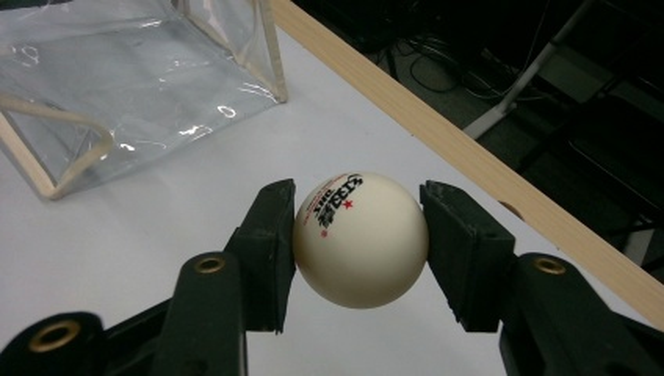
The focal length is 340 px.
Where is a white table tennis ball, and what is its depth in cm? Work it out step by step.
Position in the image: (360, 232)
Endpoints: (360, 173), (360, 307)
Apparent size = 307 - 173 = 134 px
Physical size ≈ 3.6 cm
Depth = focal length × physical size / apparent size = 340 × 3.6 / 134 = 9.1 cm
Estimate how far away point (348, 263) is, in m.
0.08
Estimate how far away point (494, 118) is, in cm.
153.8
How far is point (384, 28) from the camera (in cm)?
163.9
